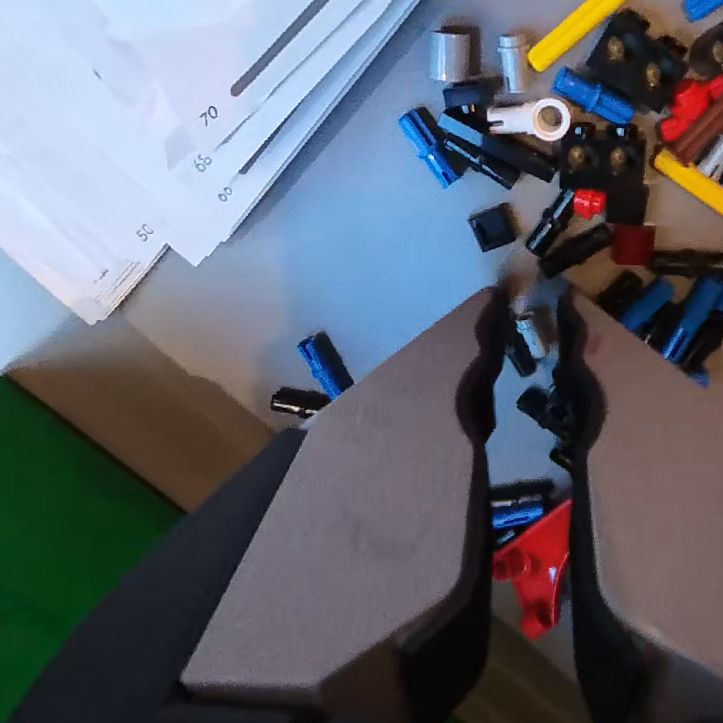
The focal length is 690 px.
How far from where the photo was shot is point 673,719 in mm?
63

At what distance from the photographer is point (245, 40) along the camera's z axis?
0.423ft

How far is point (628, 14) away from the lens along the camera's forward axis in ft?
0.366

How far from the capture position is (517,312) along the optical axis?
0.497 ft

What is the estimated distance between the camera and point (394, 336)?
6.57 inches
